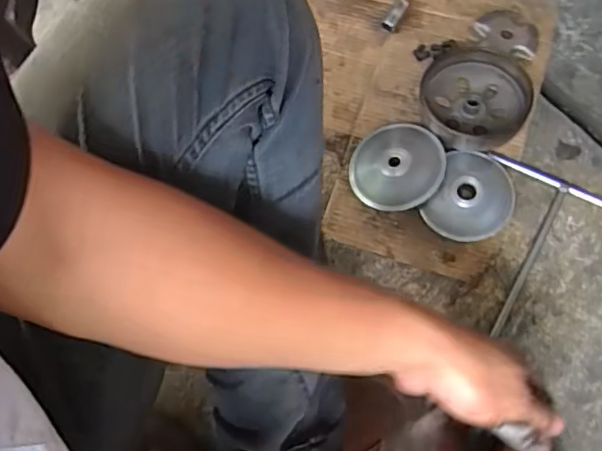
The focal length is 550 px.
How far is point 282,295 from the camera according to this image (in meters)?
0.32

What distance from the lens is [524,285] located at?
623 millimetres

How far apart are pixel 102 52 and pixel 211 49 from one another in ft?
0.20

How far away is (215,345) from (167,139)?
121 millimetres

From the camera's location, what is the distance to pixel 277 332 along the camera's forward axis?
1.044 feet

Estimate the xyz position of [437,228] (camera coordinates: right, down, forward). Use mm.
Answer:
(158, 3, 632)

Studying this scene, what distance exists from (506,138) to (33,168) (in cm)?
54.6

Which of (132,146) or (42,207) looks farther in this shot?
(132,146)

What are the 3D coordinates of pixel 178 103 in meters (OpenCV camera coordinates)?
(-0.070, -0.070, 0.319)

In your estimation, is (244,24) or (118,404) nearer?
(244,24)

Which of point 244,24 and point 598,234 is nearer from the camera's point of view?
point 244,24

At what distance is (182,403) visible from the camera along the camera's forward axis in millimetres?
638

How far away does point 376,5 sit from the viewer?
0.76 metres

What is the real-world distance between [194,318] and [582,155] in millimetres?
558

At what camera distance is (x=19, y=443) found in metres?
0.25

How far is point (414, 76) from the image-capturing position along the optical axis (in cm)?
71.0

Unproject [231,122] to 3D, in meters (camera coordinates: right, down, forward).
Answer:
(-0.041, -0.061, 0.327)

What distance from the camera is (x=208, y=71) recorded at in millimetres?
317

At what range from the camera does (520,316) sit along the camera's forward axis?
614mm

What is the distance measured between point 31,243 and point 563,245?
56.6 cm

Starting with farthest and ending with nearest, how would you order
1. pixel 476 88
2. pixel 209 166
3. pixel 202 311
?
pixel 476 88
pixel 209 166
pixel 202 311

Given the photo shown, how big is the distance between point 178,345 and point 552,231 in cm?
48.9

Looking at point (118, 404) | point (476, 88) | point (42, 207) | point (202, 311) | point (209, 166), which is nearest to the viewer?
point (42, 207)
